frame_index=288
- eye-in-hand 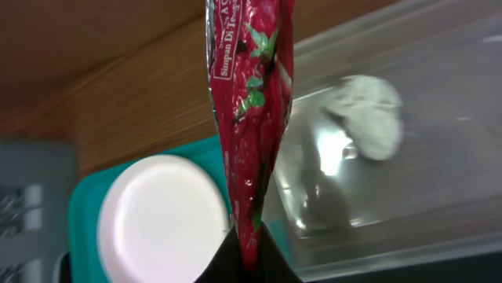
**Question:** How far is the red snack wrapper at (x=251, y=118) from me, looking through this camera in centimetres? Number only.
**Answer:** 6.8

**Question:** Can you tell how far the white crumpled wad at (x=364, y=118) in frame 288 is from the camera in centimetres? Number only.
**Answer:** 27.1

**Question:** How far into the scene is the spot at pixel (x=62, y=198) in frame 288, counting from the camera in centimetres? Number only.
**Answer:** 36.6

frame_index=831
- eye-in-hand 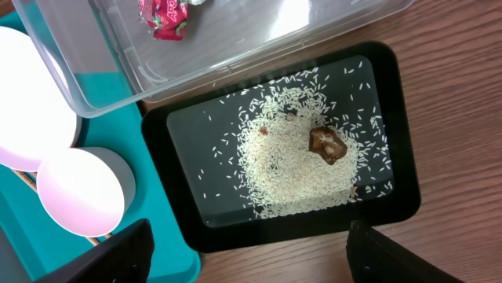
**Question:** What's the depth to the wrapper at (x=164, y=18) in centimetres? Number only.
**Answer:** 24.0

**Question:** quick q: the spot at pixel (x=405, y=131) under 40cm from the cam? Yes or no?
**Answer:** Yes

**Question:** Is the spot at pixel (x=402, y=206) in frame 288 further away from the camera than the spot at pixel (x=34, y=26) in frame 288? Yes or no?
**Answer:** No

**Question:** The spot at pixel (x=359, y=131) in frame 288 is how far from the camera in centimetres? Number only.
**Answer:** 27.5

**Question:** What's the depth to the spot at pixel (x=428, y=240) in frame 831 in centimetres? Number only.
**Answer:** 30.8

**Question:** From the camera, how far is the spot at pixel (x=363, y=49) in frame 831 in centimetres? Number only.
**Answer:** 25.8

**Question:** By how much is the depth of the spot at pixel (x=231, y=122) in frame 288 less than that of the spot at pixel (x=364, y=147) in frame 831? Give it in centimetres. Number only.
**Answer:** 22.0

